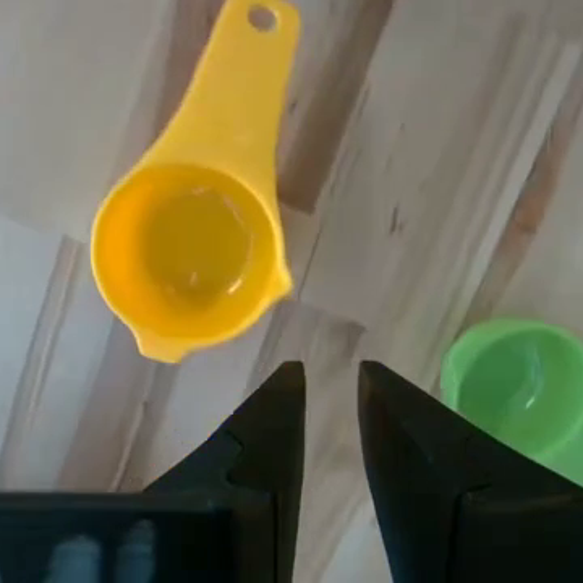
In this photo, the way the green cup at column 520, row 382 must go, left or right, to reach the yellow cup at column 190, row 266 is left.
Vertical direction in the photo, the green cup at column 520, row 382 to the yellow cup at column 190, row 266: up.
